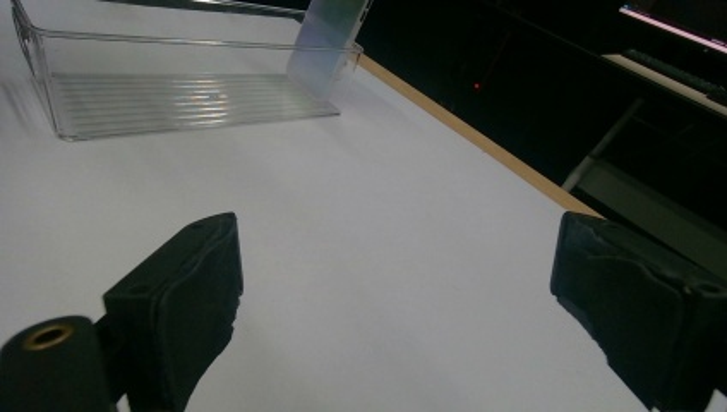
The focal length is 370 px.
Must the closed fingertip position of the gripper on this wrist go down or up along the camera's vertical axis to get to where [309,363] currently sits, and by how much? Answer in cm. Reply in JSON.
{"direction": "down", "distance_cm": 7.3}

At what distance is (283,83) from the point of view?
1.368 feet

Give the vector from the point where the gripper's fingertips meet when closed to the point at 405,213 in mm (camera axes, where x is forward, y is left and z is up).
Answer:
(196, -26, 0)

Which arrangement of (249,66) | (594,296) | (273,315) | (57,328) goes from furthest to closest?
(249,66), (273,315), (594,296), (57,328)

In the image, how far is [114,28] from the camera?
1.077 ft

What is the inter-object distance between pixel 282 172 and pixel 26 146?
0.16 m

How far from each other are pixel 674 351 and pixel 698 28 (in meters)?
1.61

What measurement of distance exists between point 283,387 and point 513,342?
0.15m

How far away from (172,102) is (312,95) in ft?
0.48

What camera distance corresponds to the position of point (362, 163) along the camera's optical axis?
345 mm

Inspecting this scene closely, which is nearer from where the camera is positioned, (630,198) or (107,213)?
(107,213)

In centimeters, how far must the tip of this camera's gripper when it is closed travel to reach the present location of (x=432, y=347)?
13.5

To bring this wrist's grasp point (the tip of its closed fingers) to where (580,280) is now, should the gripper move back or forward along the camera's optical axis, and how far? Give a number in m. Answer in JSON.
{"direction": "back", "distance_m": 0.030}

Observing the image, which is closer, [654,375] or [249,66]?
[654,375]

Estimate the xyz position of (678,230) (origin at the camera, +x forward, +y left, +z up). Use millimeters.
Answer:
(1414, -1206, -96)

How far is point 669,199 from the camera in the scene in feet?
4.76

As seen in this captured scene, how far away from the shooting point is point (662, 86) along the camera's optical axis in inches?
35.43

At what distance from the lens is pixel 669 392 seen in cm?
6.2

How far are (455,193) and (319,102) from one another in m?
0.18

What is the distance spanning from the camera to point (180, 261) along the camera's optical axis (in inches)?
2.68

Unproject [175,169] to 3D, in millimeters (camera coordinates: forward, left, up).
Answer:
(262, 132, 26)

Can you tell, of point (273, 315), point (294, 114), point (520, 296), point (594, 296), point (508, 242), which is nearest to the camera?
point (594, 296)

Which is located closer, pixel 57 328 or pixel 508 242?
pixel 57 328

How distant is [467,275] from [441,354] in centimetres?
7.6

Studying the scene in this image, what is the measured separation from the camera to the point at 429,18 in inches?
55.96

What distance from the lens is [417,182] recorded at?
0.35m

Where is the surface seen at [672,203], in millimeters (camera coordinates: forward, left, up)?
(1426, -1196, 9)
